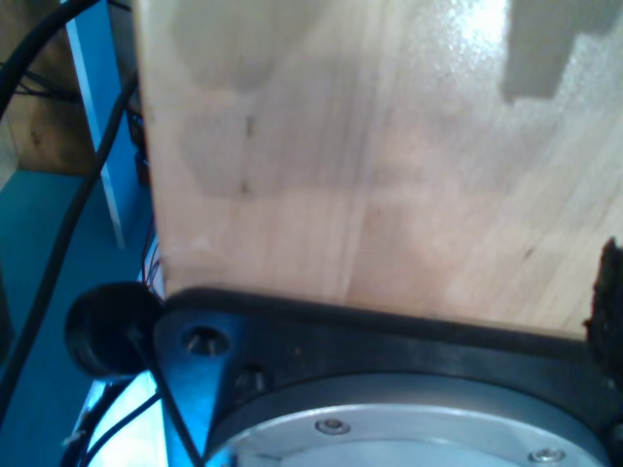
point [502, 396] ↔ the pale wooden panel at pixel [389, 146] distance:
73 millimetres
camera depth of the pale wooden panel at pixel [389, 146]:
100 millimetres
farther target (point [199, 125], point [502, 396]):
point [502, 396]
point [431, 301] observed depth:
126 millimetres
